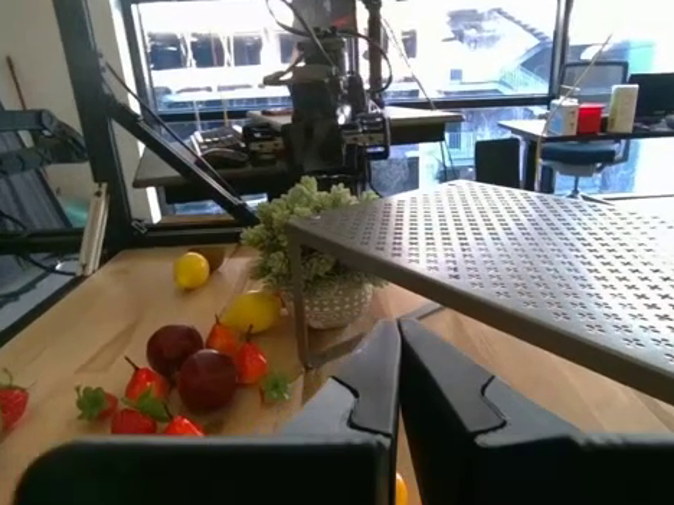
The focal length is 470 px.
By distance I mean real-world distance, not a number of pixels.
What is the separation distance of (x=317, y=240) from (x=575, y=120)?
2.282m

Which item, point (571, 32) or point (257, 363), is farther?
point (571, 32)

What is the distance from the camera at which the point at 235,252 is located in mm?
712

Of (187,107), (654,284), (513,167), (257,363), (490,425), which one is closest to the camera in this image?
(490,425)

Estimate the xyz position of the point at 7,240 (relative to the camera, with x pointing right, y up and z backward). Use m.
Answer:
(-0.538, 0.019, -0.786)

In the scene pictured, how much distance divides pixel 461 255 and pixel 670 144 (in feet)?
13.383

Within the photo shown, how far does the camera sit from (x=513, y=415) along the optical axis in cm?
6.1

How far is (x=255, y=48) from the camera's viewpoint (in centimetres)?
348.0

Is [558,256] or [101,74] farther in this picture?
[101,74]

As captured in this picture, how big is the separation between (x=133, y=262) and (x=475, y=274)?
581mm

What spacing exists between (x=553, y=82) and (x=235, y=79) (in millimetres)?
2425

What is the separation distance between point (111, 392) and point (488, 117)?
370.0cm

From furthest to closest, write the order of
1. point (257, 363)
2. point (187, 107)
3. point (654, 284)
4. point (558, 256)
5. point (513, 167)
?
point (187, 107), point (513, 167), point (257, 363), point (558, 256), point (654, 284)

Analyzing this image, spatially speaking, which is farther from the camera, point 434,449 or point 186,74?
point 186,74

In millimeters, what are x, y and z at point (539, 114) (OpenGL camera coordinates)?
(1583, 1080, -3572)

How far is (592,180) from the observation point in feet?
11.603

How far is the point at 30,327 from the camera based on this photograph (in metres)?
0.523

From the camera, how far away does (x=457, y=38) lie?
3475 millimetres

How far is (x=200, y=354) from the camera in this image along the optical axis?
37.8 centimetres

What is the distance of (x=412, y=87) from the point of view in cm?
364.0

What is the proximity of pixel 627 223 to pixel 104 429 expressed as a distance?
41.8 cm

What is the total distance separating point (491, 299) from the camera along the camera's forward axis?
234mm

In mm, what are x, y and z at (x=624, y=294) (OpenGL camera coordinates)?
(146, -21, -228)
